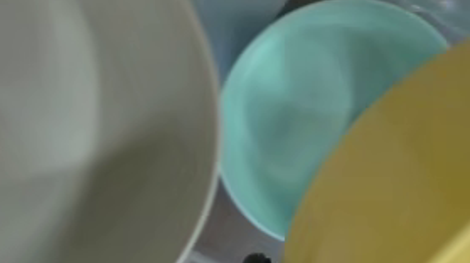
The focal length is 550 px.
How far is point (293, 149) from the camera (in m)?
0.276
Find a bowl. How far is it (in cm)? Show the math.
Pixel: (346, 46)
Endpoints: (225, 188), (383, 4)
Span in the image = √((383 − 225)² + (188 − 4)²) = 243 px
Physical span ≈ 10.9 cm
Depth = focal length × physical span ÷ span in the image = 550 × 10.9 ÷ 243 = 24.7 cm
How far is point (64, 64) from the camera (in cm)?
24.4
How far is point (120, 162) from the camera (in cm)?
25.3
